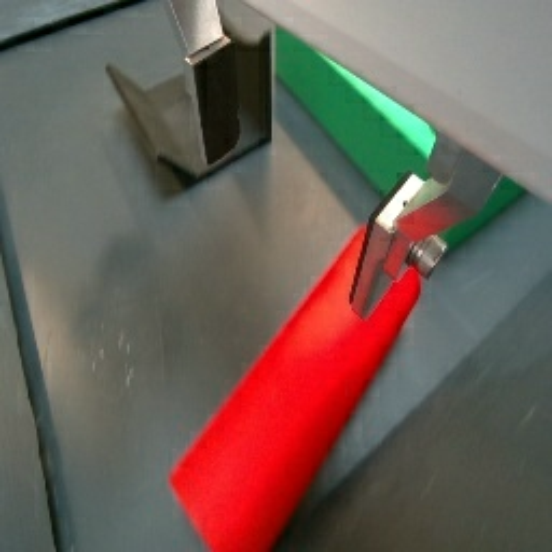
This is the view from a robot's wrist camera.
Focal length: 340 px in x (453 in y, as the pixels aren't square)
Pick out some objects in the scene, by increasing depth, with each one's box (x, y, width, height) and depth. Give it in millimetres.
- red plastic object: [170, 231, 250, 321], 139 mm
- green plastic box: [276, 28, 248, 220], 252 mm
- metal bracket: [106, 0, 166, 185], 340 mm

